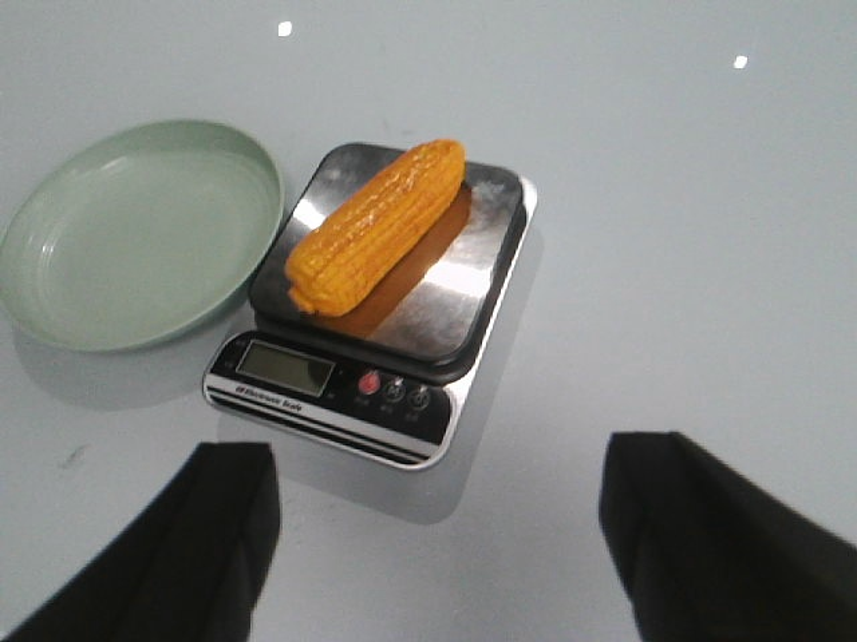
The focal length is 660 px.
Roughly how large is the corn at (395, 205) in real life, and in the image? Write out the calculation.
Actual size ≈ 13.0 cm
Opposite edges: (297, 304), (458, 143)
Size in the image = sqrt((458 - 297)^2 + (304 - 143)^2) = 228 px
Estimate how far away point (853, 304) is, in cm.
36.7
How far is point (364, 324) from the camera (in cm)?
35.9
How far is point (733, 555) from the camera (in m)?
0.086
